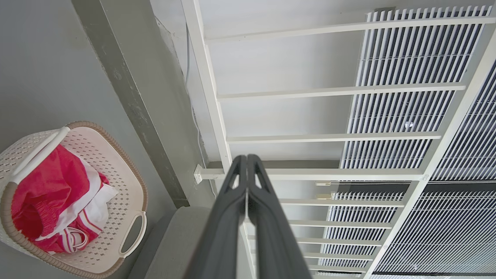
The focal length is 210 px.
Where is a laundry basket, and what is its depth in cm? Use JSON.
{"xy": [83, 137], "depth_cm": 41.0}
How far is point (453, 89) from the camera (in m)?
0.650
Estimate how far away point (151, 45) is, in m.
0.695
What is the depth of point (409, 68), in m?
0.741
